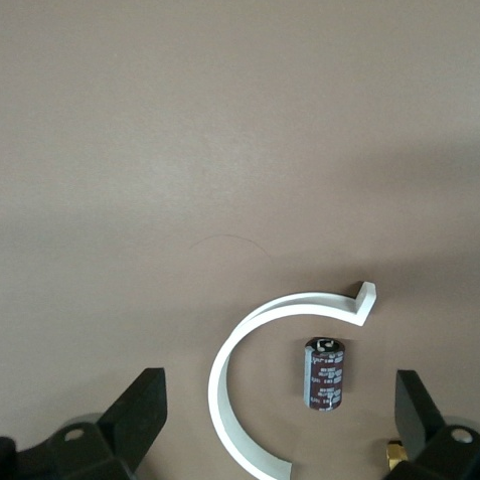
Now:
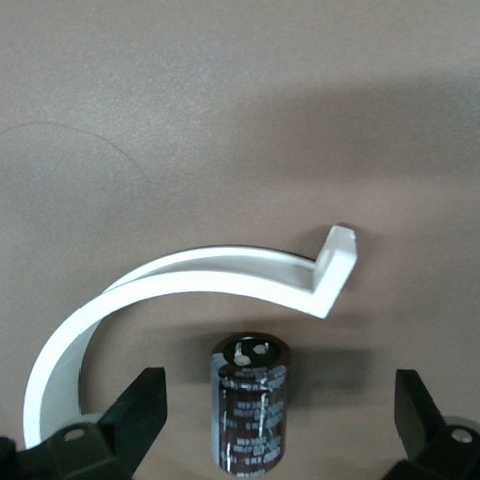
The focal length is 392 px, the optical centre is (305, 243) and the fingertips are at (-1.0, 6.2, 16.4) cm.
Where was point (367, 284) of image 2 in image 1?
[384, 309]
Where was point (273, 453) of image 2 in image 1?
[337, 398]
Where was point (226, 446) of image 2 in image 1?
[314, 393]
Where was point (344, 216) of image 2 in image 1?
[370, 276]
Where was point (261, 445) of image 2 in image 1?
[331, 392]
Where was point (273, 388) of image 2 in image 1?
[337, 362]
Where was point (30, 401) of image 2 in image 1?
[211, 385]
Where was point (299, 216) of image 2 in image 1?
[347, 276]
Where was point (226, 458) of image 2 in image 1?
[313, 400]
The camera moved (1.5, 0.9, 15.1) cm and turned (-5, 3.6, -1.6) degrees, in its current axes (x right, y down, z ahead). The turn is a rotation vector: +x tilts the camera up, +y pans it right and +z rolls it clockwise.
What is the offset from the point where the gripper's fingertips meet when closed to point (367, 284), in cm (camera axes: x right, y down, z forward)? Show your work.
In image 1: (384, 309)
Lens distortion: small, but the parallax is too slight for a reliable depth
Depth by eye ≈ 15.3 cm
Right of the camera = (x - centre x) × depth / focal length = (367 - 305) × 15.3 / 392 = 2.4 cm
Down from the camera = (y - centre y) × depth / focal length = (284 - 243) × 15.3 / 392 = 1.6 cm
From the fingertips = (right, down, depth) - fingertips = (2.4, 1.6, 15.3) - (-1.0, 6.2, 16.4) = (3.4, -4.6, -1.1) cm
Between the fingers? no
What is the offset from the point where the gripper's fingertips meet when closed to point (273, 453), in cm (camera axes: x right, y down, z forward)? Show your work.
In image 1: (337, 398)
Lens distortion: small
Without the rotation = (337, 398) rotated by (5, -3.6, 1.6) degrees = (308, 360)
Shift in y = 360 - 453 = -93 px
Pixels from centre = 360 - 243 = 117 px
Depth = (focal length × move down - pixels from centre × move ahead) / shift = (392 × 0.9 - 117 × 15.1) / (-93) = (352.8 - 1766.7) / (-93) = -1413.9 / (-93) = 15.2 cm
Right of the camera = (x - centre x) × depth / focal length = (273 - 305) × 15.2 / 392 = -1.2 cm
Down from the camera = (y - centre y) × depth / focal length = (453 - 243) × 15.2 / 392 = 8.1 cm
From the fingertips = (right, down, depth) - fingertips = (-1.2, 8.1, 15.2) - (-1.0, 6.2, 16.4) = (-0.2, 1.9, -1.2) cm
Between the fingers? no
